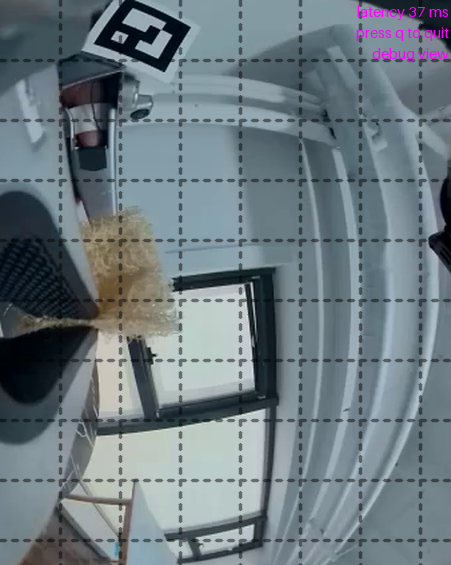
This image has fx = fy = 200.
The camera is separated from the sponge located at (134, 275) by 98 mm.
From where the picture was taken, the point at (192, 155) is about 888 mm away.
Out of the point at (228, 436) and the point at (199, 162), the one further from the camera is the point at (228, 436).
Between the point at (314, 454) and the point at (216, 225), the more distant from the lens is the point at (314, 454).
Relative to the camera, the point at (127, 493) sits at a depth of 1000 mm.
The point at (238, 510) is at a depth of 1292 mm.
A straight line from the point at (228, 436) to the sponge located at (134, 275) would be 1664 mm long.
